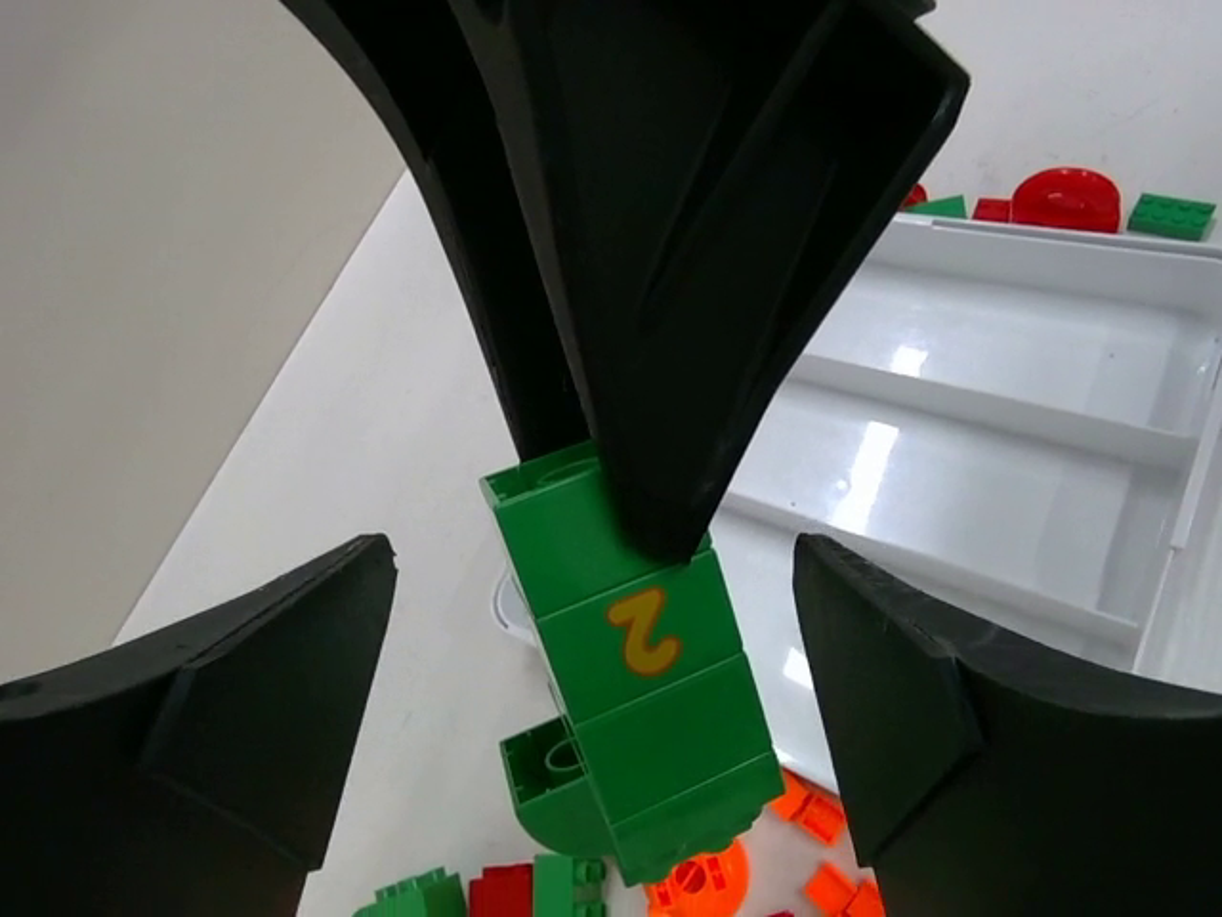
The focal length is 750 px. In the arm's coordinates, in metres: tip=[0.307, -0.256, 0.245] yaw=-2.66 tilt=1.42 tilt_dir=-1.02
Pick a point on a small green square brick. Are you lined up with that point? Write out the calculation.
Small green square brick: at (948, 205)
Going straight down, the gripper lands at: (812, 734)
Offset right in the picture ≈ 0.113 m
Offset up in the picture ≈ 0.265 m
Picture right, in the arm's axes = (cos(yaw), sin(yaw)) = (cos(-2.66), sin(-2.66)) = (-0.886, -0.463)
Picture up, in the arm's axes = (-sin(yaw), cos(yaw)) = (0.463, -0.886)
Move = offset right * picture right + offset up * picture up = 0.113 * (-0.886, -0.463) + 0.265 * (0.463, -0.886) = (0.023, -0.287) m
New position = tip + move = (0.307, -0.256) + (0.023, -0.287) = (0.330, -0.543) m
Length of the move = sqrt(0.023^2 + (-0.287)^2) = 0.288 m
Lined up (within 0.02 m)? 0.288 >= 0.02, so no
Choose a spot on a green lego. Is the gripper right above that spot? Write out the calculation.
Green lego: at (566, 883)
Going straight down, the gripper lands at: (812, 734)
Offset right in the picture ≈ -0.108 m
Offset up in the picture ≈ -0.058 m
Picture right, in the arm's axes = (cos(yaw), sin(yaw)) = (cos(-2.66), sin(-2.66)) = (-0.886, -0.463)
Picture up, in the arm's axes = (-sin(yaw), cos(yaw)) = (0.463, -0.886)
Move = offset right * picture right + offset up * picture up = -0.108 * (-0.886, -0.463) + (-0.058) * (0.463, -0.886) = (0.069, 0.101) m
New position = tip + move = (0.307, -0.256) + (0.069, 0.101) = (0.376, -0.155) m
Length of the move = sqrt(0.069^2 + 0.101^2) = 0.122 m
Lined up (within 0.02 m)? 0.122 >= 0.02, so no
